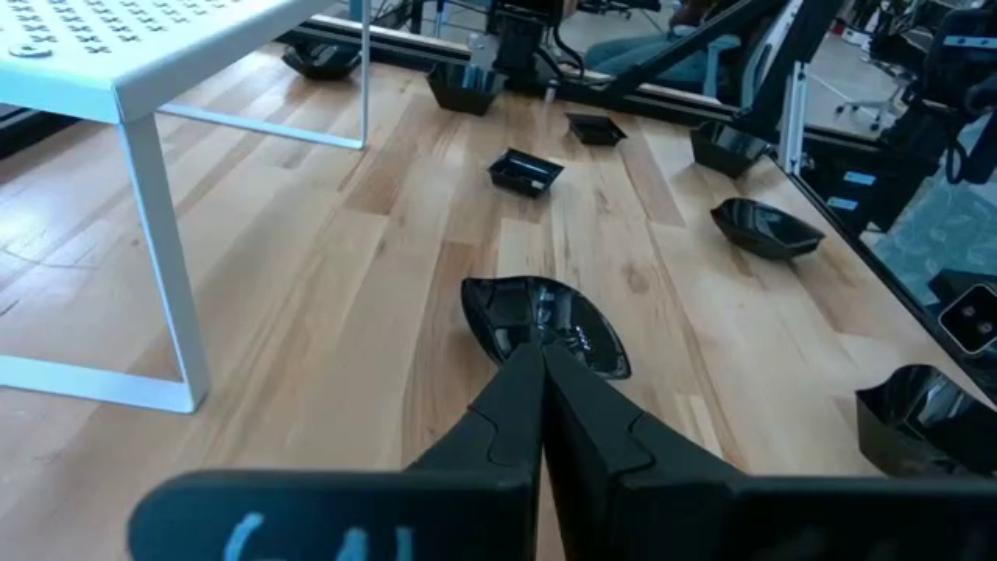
In this wrist-camera image, is the glossy black wavy-edged mini plate seen at column 926, row 423 farther from the camera than the small square black plate seen at column 524, row 173 or closer to it? Answer: closer
Assuming the small square black plate seen at column 524, row 173 stays put, should the glossy black wavy-edged mini plate seen at column 926, row 423 be carried down or up in the picture to reach it? Answer: up
Please say whether the small square black plate seen at column 524, row 173 appears left or right of the glossy black wavy-edged mini plate seen at column 926, row 423 in the photo. Answer: left
